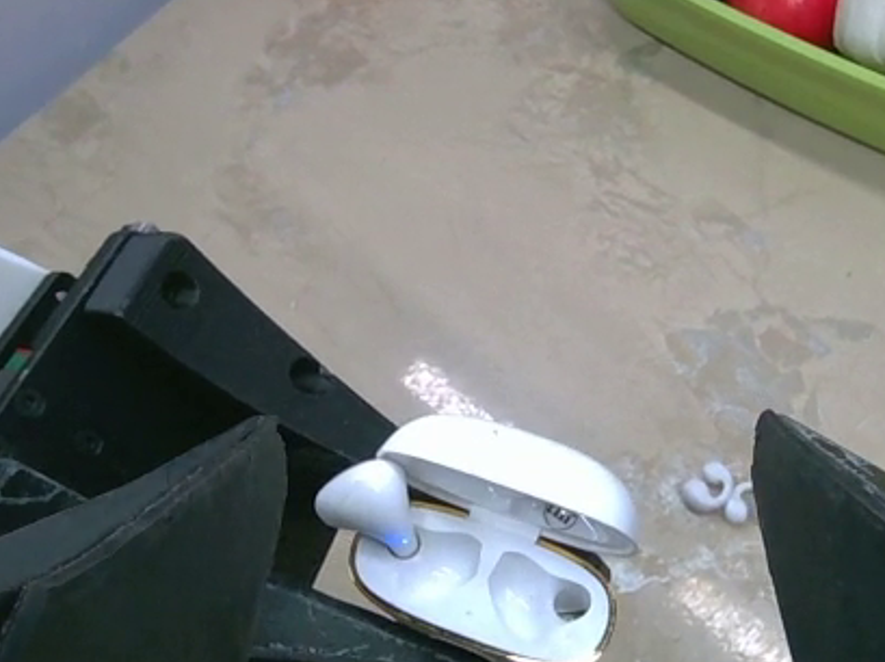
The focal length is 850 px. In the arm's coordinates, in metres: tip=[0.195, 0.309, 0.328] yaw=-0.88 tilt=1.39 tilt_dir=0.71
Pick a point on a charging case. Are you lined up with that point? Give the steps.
Charging case: pixel (518, 513)
Where the gripper would land if lowered vertically: (524, 457)
Error right in the image ≈ -0.002 m
Error up in the image ≈ -0.007 m
Image right, in the arm's axes = (cos(yaw), sin(yaw)) = (cos(-0.88), sin(-0.88)) = (0.637, -0.771)
Image up, in the arm's axes = (-sin(yaw), cos(yaw)) = (0.771, 0.637)
Move = error right · image right + error up · image up = -0.002 · (0.637, -0.771) + (-0.007) · (0.771, 0.637) = (-0.007, -0.003) m
Goal = tip + move = (0.195, 0.309) + (-0.007, -0.003) = (0.188, 0.306) m
Distance to move = √((-0.007)² + (-0.003)²) = 0.008 m
Lined up (within 0.02 m)? 0.008 < 0.02, so yes
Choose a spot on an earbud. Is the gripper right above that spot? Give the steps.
Earbud: pixel (364, 500)
Where the gripper would land if lowered vertically: (524, 457)
Error right in the image ≈ -0.030 m
Error up in the image ≈ -0.006 m
Image right, in the arm's axes = (cos(yaw), sin(yaw)) = (cos(-0.88), sin(-0.88)) = (0.637, -0.771)
Image up, in the arm's axes = (-sin(yaw), cos(yaw)) = (0.771, 0.637)
Move = error right · image right + error up · image up = -0.030 · (0.637, -0.771) + (-0.006) · (0.771, 0.637) = (-0.024, 0.019) m
Goal = tip + move = (0.195, 0.309) + (-0.024, 0.019) = (0.171, 0.328) m
Distance to move = √((-0.024)² + 0.019²) = 0.031 m
Lined up (within 0.02 m)? 0.031 ≥ 0.02, so no
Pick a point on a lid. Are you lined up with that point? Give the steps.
Lid: pixel (474, 464)
Where the gripper would land if lowered vertically: (524, 457)
Error right in the image ≈ -0.008 m
Error up in the image ≈ -0.001 m
Image right, in the arm's axes = (cos(yaw), sin(yaw)) = (cos(-0.88), sin(-0.88)) = (0.637, -0.771)
Image up, in the arm's axes = (-sin(yaw), cos(yaw)) = (0.771, 0.637)
Move = error right · image right + error up · image up = -0.008 · (0.637, -0.771) + (-0.001) · (0.771, 0.637) = (-0.006, 0.006) m
Goal = tip + move = (0.195, 0.309) + (-0.006, 0.006) = (0.189, 0.315) m
Distance to move = √((-0.006)² + 0.006²) = 0.008 m
Lined up (within 0.02 m)? 0.008 < 0.02, so yes
